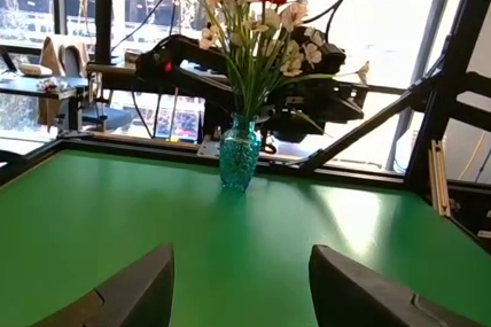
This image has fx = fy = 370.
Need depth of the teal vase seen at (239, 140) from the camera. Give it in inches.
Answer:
Estimated at 24.5in.
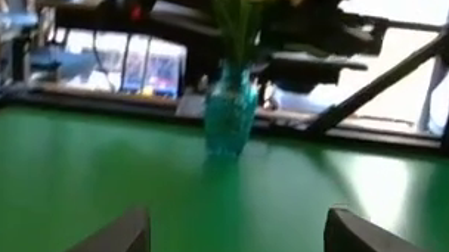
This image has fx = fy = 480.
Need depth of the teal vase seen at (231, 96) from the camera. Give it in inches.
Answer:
Estimated at 24.6in.
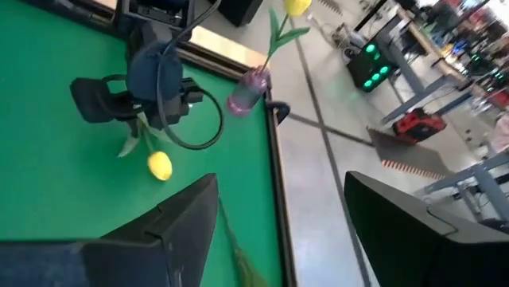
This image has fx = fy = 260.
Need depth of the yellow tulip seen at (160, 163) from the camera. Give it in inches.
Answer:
Estimated at 17.0in.
